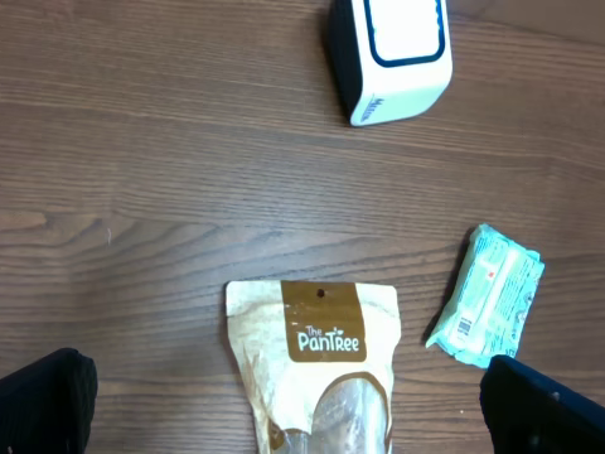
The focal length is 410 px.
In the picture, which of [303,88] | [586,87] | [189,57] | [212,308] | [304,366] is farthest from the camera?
[586,87]

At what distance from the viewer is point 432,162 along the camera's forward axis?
410 mm

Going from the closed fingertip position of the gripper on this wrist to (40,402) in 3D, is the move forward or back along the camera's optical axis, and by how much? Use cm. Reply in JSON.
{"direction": "back", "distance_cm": 1.9}

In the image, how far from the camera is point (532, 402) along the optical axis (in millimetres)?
79

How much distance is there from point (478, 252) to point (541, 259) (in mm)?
97

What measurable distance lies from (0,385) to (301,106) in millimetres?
346

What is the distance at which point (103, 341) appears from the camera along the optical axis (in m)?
0.301

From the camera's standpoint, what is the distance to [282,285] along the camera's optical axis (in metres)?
0.332

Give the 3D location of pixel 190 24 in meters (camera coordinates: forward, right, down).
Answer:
(0.366, -0.101, -0.183)

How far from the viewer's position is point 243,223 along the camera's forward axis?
34.7 cm

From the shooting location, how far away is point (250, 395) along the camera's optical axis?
0.976 feet

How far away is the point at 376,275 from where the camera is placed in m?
0.372

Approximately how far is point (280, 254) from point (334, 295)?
5.7cm

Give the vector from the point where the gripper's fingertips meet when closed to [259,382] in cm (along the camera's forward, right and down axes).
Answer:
(19.4, -2.6, 7.7)

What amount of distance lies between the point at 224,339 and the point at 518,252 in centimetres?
27.5

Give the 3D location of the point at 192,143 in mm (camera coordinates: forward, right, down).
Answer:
(347, -95, -72)

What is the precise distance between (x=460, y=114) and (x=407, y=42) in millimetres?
126

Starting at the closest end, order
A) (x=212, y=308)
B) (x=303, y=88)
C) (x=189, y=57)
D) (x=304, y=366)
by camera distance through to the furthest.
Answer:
(x=304, y=366)
(x=212, y=308)
(x=189, y=57)
(x=303, y=88)

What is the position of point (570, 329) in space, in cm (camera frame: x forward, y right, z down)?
(42.0, 26.9, 10.4)

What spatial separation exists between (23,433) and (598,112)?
594 mm

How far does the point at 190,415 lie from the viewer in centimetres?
30.9

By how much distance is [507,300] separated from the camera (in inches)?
14.66

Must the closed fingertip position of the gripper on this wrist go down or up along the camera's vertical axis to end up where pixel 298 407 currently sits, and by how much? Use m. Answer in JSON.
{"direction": "down", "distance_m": 0.094}

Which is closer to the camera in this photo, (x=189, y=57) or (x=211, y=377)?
(x=211, y=377)

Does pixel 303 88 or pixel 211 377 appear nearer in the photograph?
pixel 211 377

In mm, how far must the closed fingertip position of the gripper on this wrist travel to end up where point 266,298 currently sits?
227

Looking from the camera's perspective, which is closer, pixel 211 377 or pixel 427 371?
pixel 211 377
